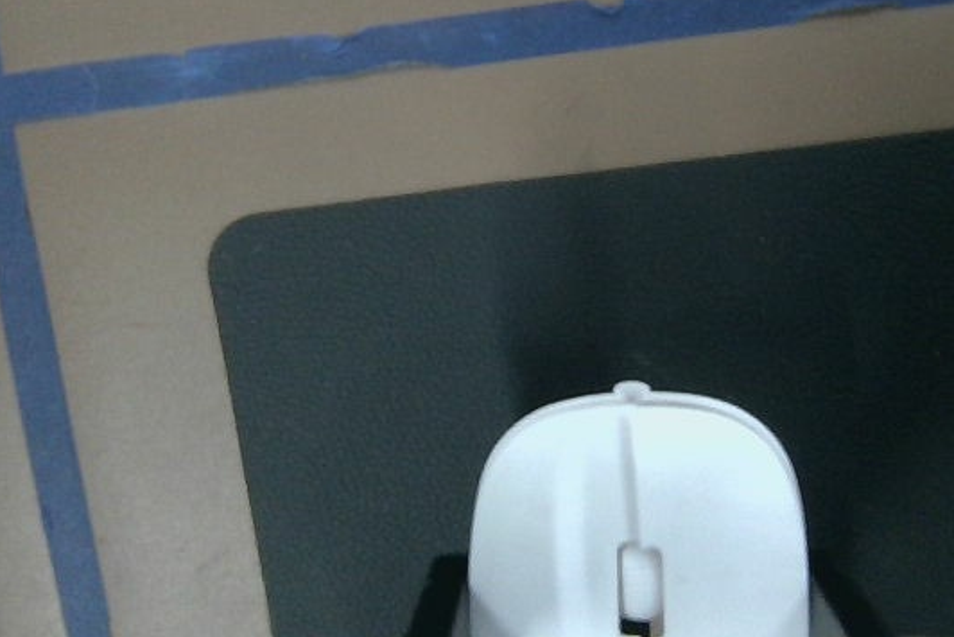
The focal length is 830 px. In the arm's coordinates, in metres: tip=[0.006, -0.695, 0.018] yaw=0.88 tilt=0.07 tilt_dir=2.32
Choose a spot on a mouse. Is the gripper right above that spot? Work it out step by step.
Mouse: at (632, 564)
Where the gripper would land: (631, 594)
Gap right in the picture ≈ -0.001 m
Gap up in the picture ≈ 0.016 m
Picture right, in the arm's axes = (cos(yaw), sin(yaw)) = (cos(0.88), sin(0.88)) = (0.637, 0.771)
Picture up, in the arm's axes = (-sin(yaw), cos(yaw)) = (-0.771, 0.637)
Move = gap right * picture right + gap up * picture up = -0.001 * (0.637, 0.771) + 0.016 * (-0.771, 0.637) = (-0.013, 0.009) m
Target = tip + move = (0.006, -0.695) + (-0.013, 0.009) = (-0.007, -0.686) m
Distance to move = sqrt((-0.013)^2 + 0.009^2) = 0.016 m
Lined up (within 0.02 m)? 0.016 < 0.02, so yes
